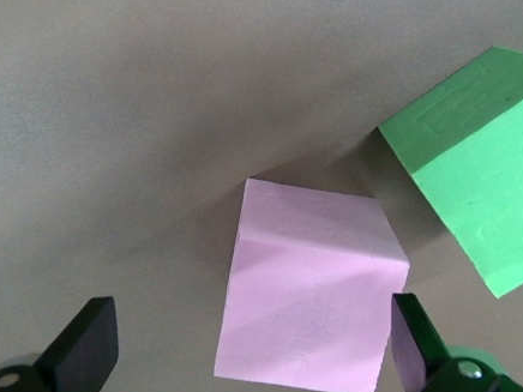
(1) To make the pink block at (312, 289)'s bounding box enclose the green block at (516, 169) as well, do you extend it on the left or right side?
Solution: right
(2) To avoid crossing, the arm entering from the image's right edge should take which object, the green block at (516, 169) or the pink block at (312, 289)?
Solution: the green block
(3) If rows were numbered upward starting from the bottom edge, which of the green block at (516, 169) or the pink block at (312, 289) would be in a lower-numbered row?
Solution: the pink block
